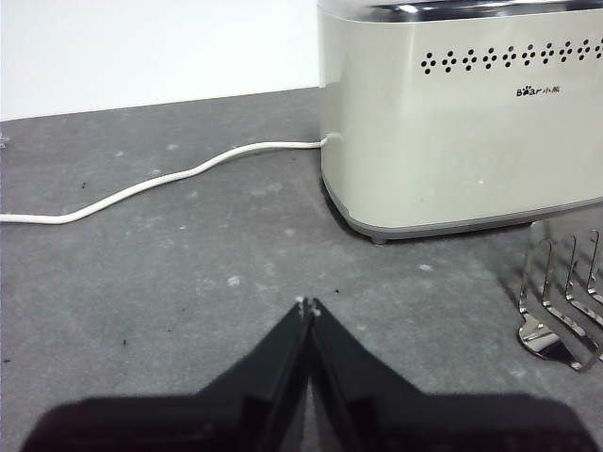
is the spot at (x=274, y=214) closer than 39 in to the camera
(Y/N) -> Y
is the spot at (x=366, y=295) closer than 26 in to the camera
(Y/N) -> Y
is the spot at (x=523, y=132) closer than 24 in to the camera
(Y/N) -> Y
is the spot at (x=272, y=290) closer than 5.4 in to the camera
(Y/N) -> N
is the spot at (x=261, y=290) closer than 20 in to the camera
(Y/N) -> Y
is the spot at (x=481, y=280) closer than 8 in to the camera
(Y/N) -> N
